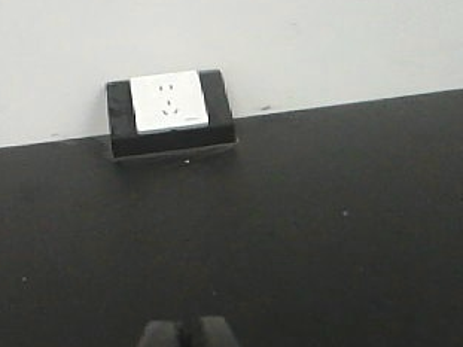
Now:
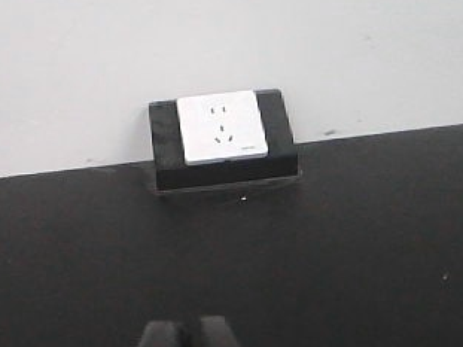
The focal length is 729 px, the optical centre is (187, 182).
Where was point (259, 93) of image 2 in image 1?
[202, 72]
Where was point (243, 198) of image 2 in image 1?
[187, 162]
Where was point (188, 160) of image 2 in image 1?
[139, 130]
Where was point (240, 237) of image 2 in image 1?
[182, 190]
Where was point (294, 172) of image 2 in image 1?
[231, 139]
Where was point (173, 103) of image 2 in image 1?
[127, 82]
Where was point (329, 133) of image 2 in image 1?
[265, 108]
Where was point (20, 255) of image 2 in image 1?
out of view
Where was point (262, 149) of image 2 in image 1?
[204, 120]
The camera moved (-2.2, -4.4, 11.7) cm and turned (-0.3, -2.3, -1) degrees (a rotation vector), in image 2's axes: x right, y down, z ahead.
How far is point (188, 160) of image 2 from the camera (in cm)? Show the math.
In image 1: (139, 130)
Lens distortion: small
Without the rotation = (139, 130) rotated by (0.3, 2.3, 1) degrees = (169, 126)
Shift in y = 126 − 160 = -34 px
Pixels from centre = 126 − 182 = -56 px
Depth = (focal length × move down − pixels from centre × move ahead) ÷ shift = (729 × (-4.4) − (-56) × 11.7) ÷ (-34) = (-3207.6 − (-655.2)) ÷ (-34) = -2552.4 ÷ (-34) = 75.1 cm
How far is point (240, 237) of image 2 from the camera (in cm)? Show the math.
In image 1: (182, 190)
Lens distortion: small
Without the rotation = (182, 190) rotated by (0.3, 2.3, 1) degrees = (211, 186)
Shift in y = 186 − 237 = -51 px
Pixels from centre = 186 − 182 = 4 px
Depth = (focal length × move down − pixels from centre × move ahead) ÷ shift = (729 × (-4.4) − 4 × 11.7) ÷ (-51) = (-3207.6 − 46.8) ÷ (-51) = -3254.4 ÷ (-51) = 63.8 cm
